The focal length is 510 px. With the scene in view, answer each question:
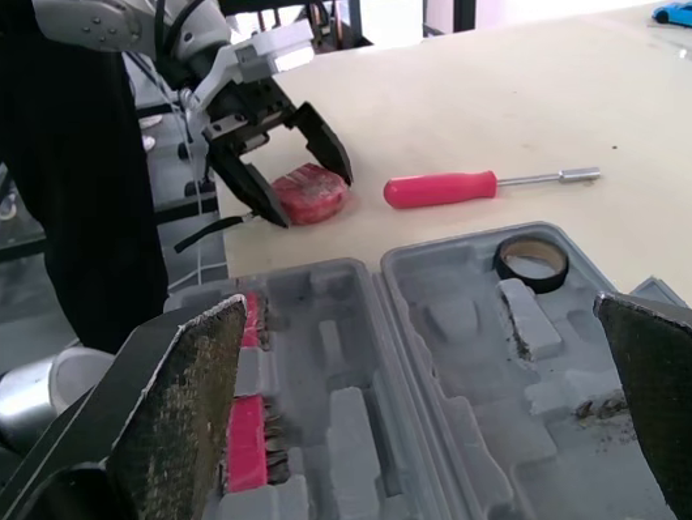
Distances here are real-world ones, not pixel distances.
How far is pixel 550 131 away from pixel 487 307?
251 millimetres

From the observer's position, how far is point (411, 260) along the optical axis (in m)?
0.310

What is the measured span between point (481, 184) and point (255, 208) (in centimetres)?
16.7

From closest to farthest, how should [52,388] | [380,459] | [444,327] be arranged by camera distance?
[380,459], [444,327], [52,388]

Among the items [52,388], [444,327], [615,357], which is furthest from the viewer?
[52,388]

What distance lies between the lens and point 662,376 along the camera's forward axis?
0.075m

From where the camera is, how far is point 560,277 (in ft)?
0.912

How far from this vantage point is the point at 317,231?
371 millimetres

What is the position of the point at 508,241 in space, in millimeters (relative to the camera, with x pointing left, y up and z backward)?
(-97, 11, -304)

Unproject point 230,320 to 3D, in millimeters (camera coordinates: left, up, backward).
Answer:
(20, -11, -90)

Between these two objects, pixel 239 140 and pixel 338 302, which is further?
pixel 239 140

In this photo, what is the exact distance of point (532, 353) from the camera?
244 mm

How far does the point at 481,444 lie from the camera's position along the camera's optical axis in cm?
20.8

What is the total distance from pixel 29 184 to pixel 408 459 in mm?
804

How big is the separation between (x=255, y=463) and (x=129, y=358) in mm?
166

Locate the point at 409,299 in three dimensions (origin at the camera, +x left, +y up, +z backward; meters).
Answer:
(-0.036, -0.023, -0.294)

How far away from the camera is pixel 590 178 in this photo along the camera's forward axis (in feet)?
1.249

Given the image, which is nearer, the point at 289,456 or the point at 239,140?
the point at 289,456

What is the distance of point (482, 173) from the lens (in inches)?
14.97

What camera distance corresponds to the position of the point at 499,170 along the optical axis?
1.348ft

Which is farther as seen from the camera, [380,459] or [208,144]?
[208,144]

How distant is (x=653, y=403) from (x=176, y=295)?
0.272 meters

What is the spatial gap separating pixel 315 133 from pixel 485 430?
0.882 feet
